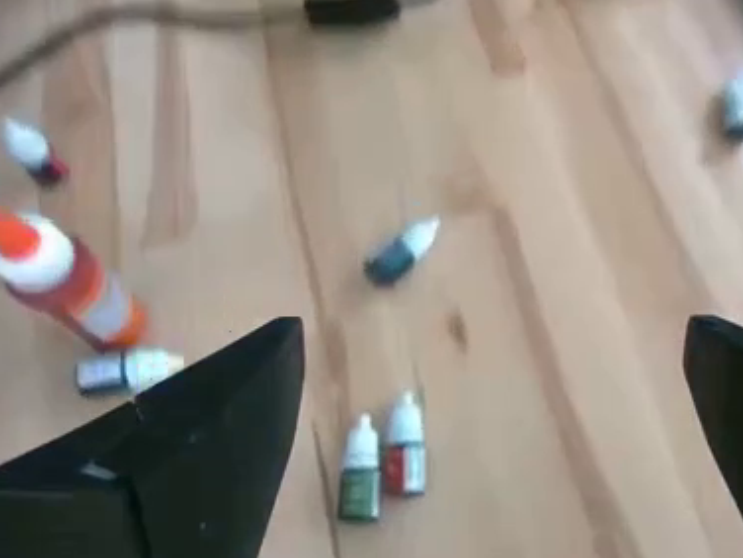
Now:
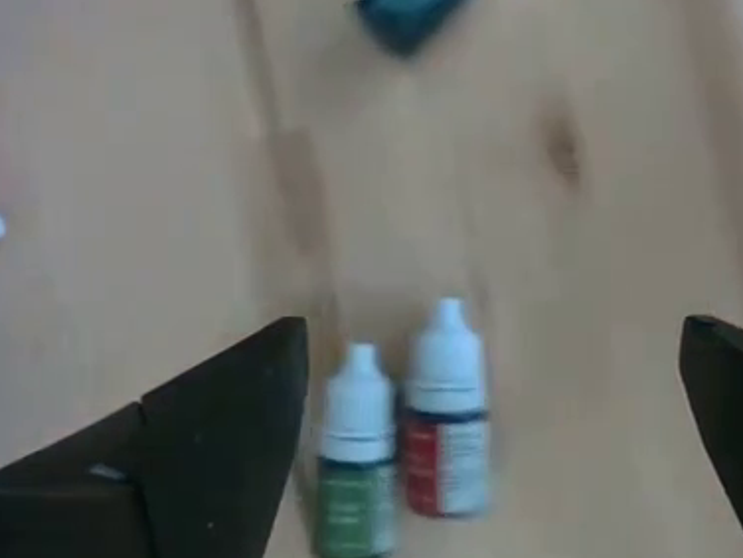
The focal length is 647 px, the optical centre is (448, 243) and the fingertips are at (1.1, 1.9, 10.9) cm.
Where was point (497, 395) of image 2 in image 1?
[429, 437]
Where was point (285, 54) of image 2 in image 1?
[328, 285]
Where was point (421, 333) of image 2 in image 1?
[393, 409]
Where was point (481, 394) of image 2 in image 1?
[421, 436]
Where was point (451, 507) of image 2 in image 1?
[410, 485]
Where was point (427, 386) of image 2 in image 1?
[396, 431]
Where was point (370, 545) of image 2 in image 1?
[370, 509]
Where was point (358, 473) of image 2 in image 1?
[364, 474]
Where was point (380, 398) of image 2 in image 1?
[373, 439]
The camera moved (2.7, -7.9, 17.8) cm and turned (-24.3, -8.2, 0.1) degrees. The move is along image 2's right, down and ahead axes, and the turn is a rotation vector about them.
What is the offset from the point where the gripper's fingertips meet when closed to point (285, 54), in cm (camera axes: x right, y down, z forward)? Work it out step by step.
Match in image 1: (328, 285)
Lens distortion: small
Without the rotation = (328, 285) rotated by (24.3, 8.2, -0.1) degrees = (418, 1)
Shift in x = 418 - 285 = 133 px
Pixels from centre = 418 - 448 = -30 px
Depth = (focal length × move right - pixels from centre × move ahead) / shift = (647 × 2.7 - (-30) × 17.8) / 133 = (1746.9 - (-534)) / 133 = 2280.9 / 133 = 17.1 cm
Right of the camera = (x - centre x) × depth / focal length = (285 - 448) × 17.1 / 647 = -4.3 cm
Down from the camera = (y - centre y) × depth / focal length = (54 - 243) × 17.1 / 647 = -5.0 cm
From the fingertips = (right, down, depth) - fingertips = (-4.3, -5.0, 17.1) - (1.1, 1.9, 10.9) = (-5.4, -6.9, 6.2) cm
Would closing now pinch that exact spot? no
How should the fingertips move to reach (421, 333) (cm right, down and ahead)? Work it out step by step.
Match in image 1: (393, 409)
Lens distortion: small
Without the rotation = (393, 409) rotated by (24.3, 8.2, -0.1) degrees = (487, 129)
Shift in y = 129 - 333 = -204 px
Pixels from centre = 129 - 243 = -114 px
Depth = (focal length × move down - pixels from centre × move ahead) / shift = (647 × (-7.9) - (-114) × 17.8) / (-204) = (-5111.3 - (-2029.2)) / (-204) = -3082.1 / (-204) = 15.1 cm
Right of the camera = (x - centre x) × depth / focal length = (421 - 448) × 15.1 / 647 = -0.6 cm
Down from the camera = (y - centre y) × depth / focal length = (333 - 243) × 15.1 / 647 = 2.1 cm
From the fingertips = (right, down, depth) - fingertips = (-0.6, 2.1, 15.1) - (1.1, 1.9, 10.9) = (-1.7, 0.2, 4.2) cm
Would closing now pinch that exact spot? no
